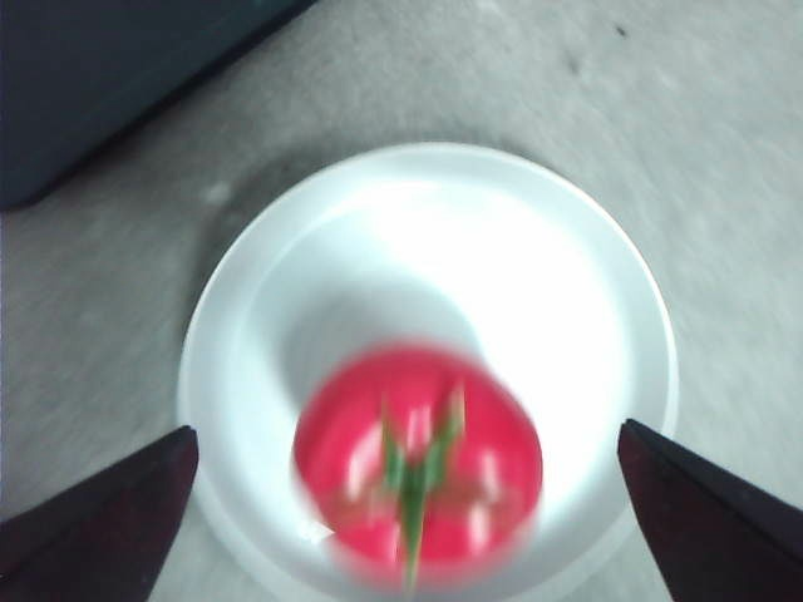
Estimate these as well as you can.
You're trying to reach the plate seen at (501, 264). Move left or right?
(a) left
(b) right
(b) right
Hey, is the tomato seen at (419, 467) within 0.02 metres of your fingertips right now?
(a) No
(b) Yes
(a) No
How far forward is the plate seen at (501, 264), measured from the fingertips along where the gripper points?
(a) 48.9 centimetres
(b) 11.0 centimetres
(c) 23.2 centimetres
(b) 11.0 centimetres
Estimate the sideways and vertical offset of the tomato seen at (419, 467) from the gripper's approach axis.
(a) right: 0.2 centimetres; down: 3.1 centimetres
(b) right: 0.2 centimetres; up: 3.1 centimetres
(a) right: 0.2 centimetres; down: 3.1 centimetres
